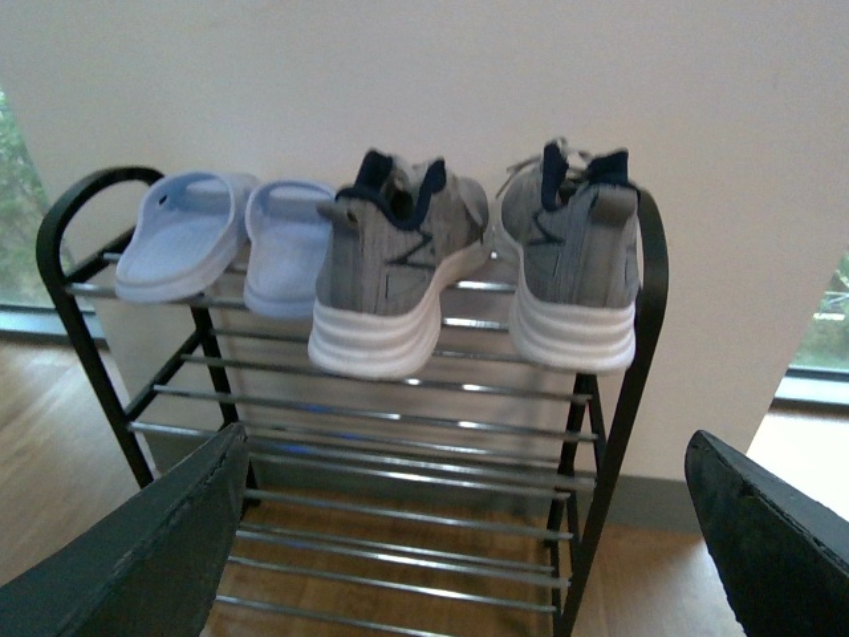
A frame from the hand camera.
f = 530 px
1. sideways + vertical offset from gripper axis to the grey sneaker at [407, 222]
To line the gripper up with the grey sneaker at [407, 222] in its own frame, it should move 0.7 in left and 1.3 in down.
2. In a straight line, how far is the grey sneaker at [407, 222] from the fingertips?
The straight-line distance between the gripper tips and the grey sneaker at [407, 222] is 8.7 in.
